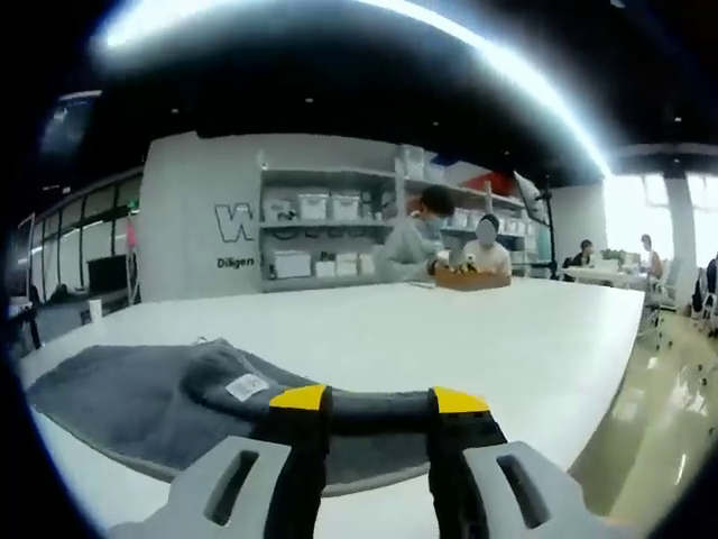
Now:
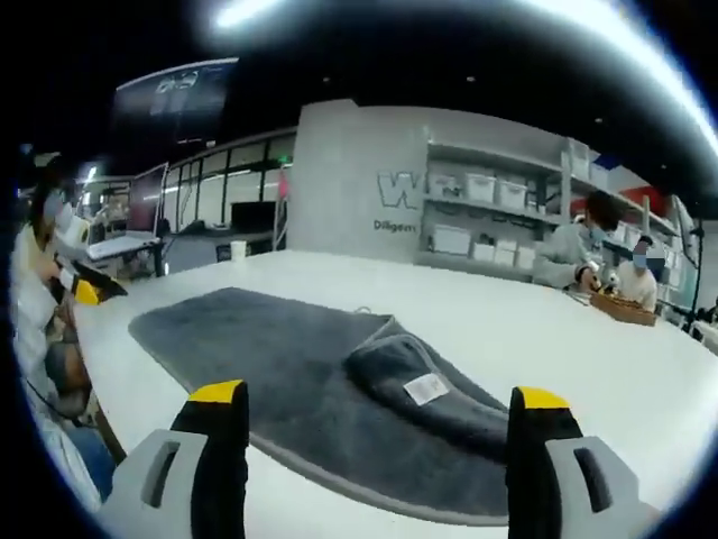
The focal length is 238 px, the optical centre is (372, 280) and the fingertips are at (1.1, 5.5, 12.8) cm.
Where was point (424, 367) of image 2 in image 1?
[242, 370]
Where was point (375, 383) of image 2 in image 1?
[204, 393]
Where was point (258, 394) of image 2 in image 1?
[119, 423]
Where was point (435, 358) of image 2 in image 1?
[256, 362]
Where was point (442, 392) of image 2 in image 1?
[262, 387]
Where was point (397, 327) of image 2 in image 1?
[226, 346]
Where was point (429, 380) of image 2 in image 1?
[247, 379]
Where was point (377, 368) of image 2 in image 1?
[201, 379]
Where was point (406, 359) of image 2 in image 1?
[223, 365]
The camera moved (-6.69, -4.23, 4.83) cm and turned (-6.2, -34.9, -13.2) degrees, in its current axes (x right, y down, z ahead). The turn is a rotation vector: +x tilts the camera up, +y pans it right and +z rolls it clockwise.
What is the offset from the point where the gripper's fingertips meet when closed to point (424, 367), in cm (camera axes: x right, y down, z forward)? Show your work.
Same point in image 1: (242, 370)
Lens distortion: significant, but it mostly cancels in the depth
Without the rotation = (242, 370) rotated by (6.2, 34.9, 13.2) degrees = (387, 320)
Parallax in y = 320 - 367 = -47 px
Pixels from centre = 320 - 280 = 40 px
Depth = (focal length · move down - pixels from centre · move ahead) / parallax = (238 · (-4.23) - 40 · 4.83) / (-47) = (-1006.74 - 193.2) / (-47) = -1199.94 / (-47) = 25.5 cm
Right of the camera ≈ 5.9 cm
Down from the camera ≈ 10.0 cm
From the fingertips = (right, down, depth) - fingertips = (5.9, 10.0, 25.5) - (1.1, 5.5, 12.8) = (4.8, 4.5, 12.7) cm
Between the fingers? no
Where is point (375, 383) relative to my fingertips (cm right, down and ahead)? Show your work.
Same point in image 1: (204, 393)
Lens distortion: too large to triangulate
Estimated depth ≈ 24.5 cm
Right of the camera ≈ 0.3 cm
Down from the camera ≈ 11.4 cm
From the fingertips = (right, down, depth) - fingertips = (0.3, 11.4, 24.5) - (1.1, 5.5, 12.8) = (-0.8, 5.9, 11.7) cm
Between the fingers? no
